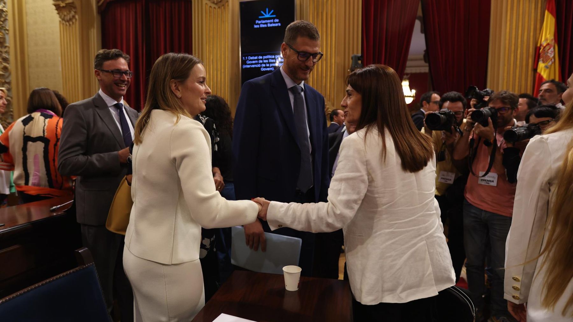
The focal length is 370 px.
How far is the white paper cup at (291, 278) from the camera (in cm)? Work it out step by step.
Edges: (291, 265), (291, 291)
Actual size ≈ 8.6 cm
Size in the image = 291 - 265 = 26 px
Distance = focal length × actual size / size in the image = 370 × 8.6 / 26 = 122.4 cm
